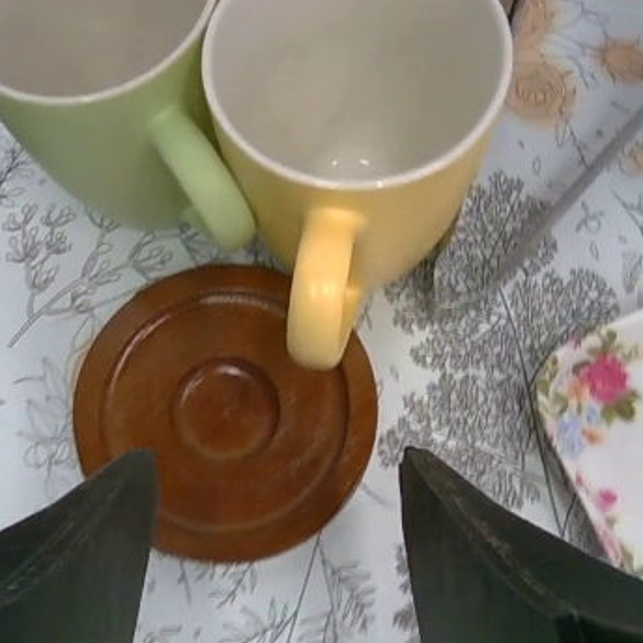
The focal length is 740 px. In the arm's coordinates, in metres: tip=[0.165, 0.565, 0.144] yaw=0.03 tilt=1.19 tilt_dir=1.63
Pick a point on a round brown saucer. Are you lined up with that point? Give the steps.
Round brown saucer: pixel (258, 438)
Going straight down, the gripper lands at: (301, 523)
Gap right in the picture ~ -0.015 m
Gap up in the picture ~ 0.030 m
Picture right, in the arm's axes = (cos(yaw), sin(yaw)) = (cos(0.03), sin(0.03)) = (1.000, 0.030)
Picture up, in the arm's axes = (-sin(yaw), cos(yaw)) = (-0.030, 1.000)
Move = gap right * picture right + gap up * picture up = -0.015 * (1.000, 0.030) + 0.030 * (-0.030, 1.000) = (-0.016, 0.030) m
Target = tip + move = (0.165, 0.565) + (-0.016, 0.030) = (0.149, 0.595) m
Length of the move = sqrt((-0.016)**2 + 0.030**2) = 0.034 m
Lined up (within 0.02 m)? 0.034 >= 0.02, so no
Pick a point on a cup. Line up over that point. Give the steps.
Cup: pixel (359, 53)
Going straight down, the gripper lands at: (301, 523)
Gap right in the picture ~ 0.022 m
Gap up in the picture ~ 0.140 m
Picture right, in the arm's axes = (cos(yaw), sin(yaw)) = (cos(0.03), sin(0.03)) = (1.000, 0.030)
Picture up, in the arm's axes = (-sin(yaw), cos(yaw)) = (-0.030, 1.000)
Move = gap right * picture right + gap up * picture up = 0.022 * (1.000, 0.030) + 0.140 * (-0.030, 1.000) = (0.018, 0.141) m
Target = tip + move = (0.165, 0.565) + (0.018, 0.141) = (0.183, 0.706) m
Length of the move = sqrt(0.018**2 + 0.141**2) = 0.142 m
Lined up already (within 0.02 m)? 0.142 >= 0.02, so no
